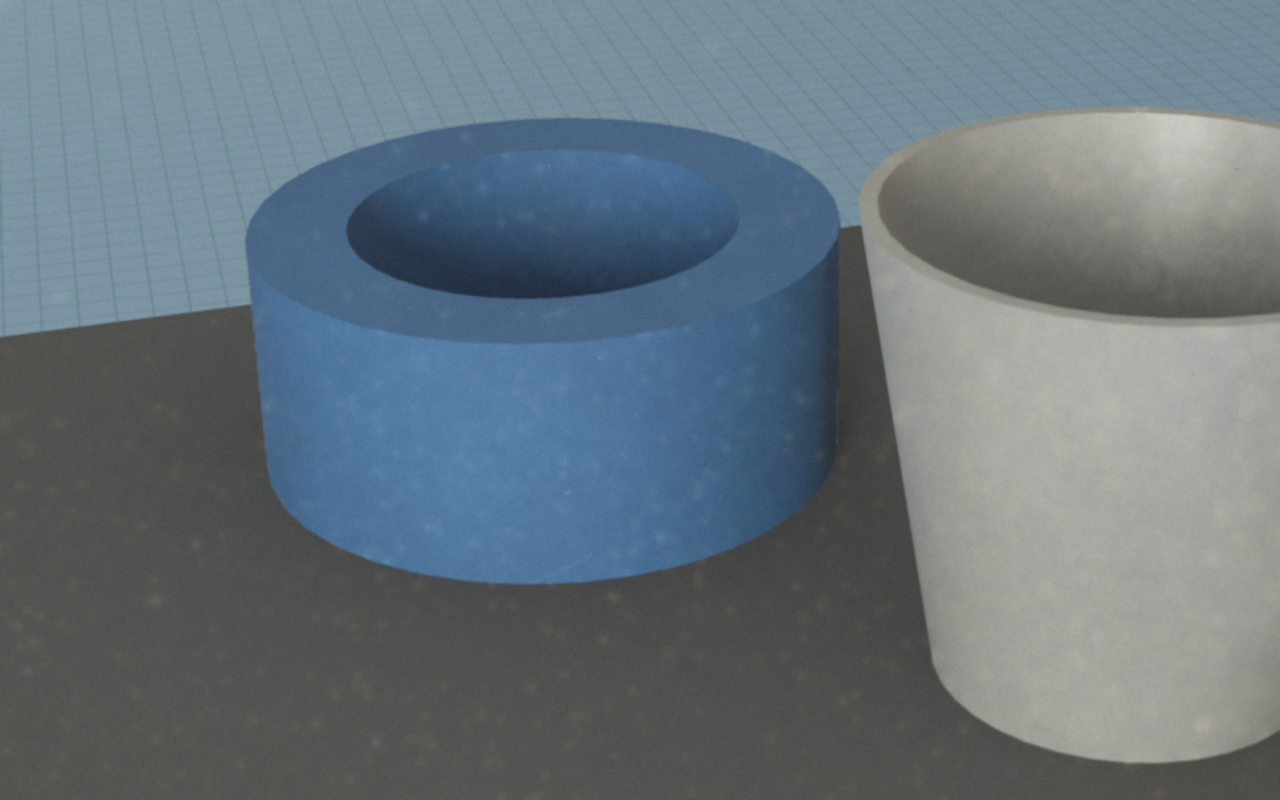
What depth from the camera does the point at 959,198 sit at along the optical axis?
1.427ft

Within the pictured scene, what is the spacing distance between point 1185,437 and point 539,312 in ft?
0.426

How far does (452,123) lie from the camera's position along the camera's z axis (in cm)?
258.3

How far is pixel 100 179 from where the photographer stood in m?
2.465

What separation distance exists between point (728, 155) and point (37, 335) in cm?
16.2

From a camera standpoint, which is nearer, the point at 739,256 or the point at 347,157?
the point at 739,256

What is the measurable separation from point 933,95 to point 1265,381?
2.289m

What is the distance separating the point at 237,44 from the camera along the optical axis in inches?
111.35

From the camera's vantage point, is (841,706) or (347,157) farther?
(347,157)

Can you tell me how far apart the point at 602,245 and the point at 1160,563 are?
0.600 ft

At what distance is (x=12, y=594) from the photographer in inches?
18.34

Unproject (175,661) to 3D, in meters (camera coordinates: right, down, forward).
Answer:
(-0.080, 0.045, 0.444)

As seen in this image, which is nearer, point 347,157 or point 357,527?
point 357,527

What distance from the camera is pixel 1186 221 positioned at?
0.443 metres

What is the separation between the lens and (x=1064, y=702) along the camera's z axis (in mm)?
406

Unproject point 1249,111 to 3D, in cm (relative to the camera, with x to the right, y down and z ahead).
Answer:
(61.0, -28.9, 256.1)

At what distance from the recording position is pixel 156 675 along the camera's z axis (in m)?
0.440

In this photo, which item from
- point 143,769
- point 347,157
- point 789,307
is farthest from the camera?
point 347,157

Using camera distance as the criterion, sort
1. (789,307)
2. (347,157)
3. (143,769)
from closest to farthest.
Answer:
(143,769) → (789,307) → (347,157)

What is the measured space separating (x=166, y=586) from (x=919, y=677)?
138 mm

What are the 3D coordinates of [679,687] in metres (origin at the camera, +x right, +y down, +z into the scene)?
(0.007, 0.049, 0.433)

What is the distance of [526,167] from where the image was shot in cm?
53.0

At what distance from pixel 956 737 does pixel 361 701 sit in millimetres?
99
